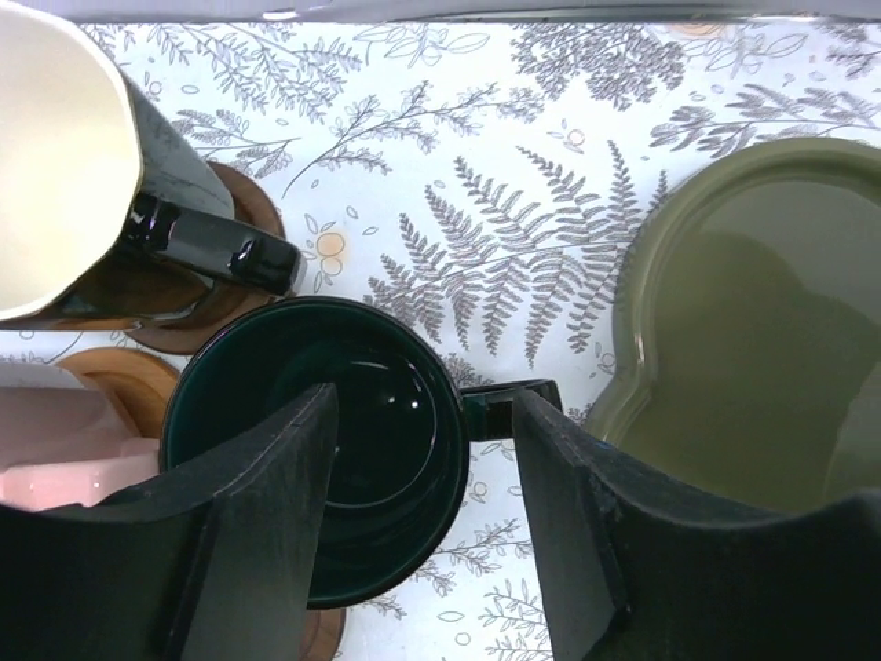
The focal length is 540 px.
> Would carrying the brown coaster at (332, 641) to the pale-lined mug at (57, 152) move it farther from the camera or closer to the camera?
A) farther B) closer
B)
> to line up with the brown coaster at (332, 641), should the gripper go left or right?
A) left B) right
A)
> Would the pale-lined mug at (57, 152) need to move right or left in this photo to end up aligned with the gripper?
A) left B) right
B)
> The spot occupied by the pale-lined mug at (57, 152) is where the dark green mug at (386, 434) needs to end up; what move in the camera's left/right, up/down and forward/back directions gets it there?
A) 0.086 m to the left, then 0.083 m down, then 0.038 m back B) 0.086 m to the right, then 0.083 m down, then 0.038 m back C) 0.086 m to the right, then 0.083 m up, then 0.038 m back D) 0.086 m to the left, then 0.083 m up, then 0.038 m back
D)
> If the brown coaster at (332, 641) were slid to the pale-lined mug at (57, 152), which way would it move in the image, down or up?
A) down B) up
B)
